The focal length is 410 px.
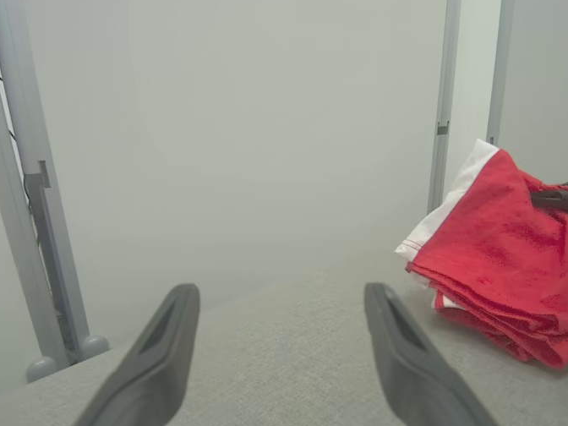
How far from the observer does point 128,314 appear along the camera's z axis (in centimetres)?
63.7

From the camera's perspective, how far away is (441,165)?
3.863ft

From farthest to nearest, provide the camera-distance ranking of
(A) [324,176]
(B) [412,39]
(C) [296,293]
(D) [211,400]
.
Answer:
(B) [412,39], (A) [324,176], (C) [296,293], (D) [211,400]

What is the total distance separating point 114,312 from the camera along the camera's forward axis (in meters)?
0.622

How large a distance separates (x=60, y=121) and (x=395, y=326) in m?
0.572

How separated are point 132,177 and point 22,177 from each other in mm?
140

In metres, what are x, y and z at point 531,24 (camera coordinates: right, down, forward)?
(0.548, -0.418, 0.950)

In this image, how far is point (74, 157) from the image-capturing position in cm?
56.2

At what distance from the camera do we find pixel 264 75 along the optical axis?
74.3cm

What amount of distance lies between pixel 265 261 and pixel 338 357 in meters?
0.487

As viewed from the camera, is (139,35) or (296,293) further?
(139,35)

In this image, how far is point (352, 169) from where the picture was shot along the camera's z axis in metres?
0.932

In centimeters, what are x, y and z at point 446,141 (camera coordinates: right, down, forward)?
(44.9, -19.4, 116.5)

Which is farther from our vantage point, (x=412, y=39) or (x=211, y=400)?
(x=412, y=39)

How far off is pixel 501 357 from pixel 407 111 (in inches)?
31.79

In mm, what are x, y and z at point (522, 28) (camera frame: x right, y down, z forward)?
(539, -416, 968)

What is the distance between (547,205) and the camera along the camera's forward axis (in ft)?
1.049

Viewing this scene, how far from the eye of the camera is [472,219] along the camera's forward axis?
0.353 metres

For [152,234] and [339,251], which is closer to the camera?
[152,234]

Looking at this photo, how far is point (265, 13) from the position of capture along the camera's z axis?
2.387 feet

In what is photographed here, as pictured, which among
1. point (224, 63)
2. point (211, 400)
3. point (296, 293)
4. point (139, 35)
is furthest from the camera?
point (224, 63)

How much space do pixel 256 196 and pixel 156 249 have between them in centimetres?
20.9

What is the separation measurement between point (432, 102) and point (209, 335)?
933mm
